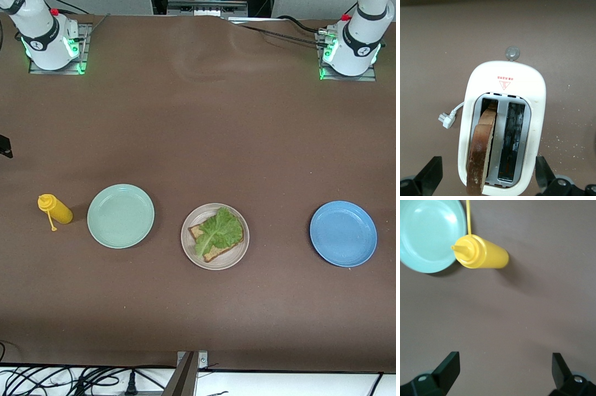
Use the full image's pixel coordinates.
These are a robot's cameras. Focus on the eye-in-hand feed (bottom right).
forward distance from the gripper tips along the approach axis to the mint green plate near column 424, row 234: 23.4 centimetres
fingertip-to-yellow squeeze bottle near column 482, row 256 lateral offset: left by 3.8 centimetres
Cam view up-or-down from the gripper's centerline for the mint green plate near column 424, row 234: up
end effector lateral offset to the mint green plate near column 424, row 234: left by 20.9 centimetres
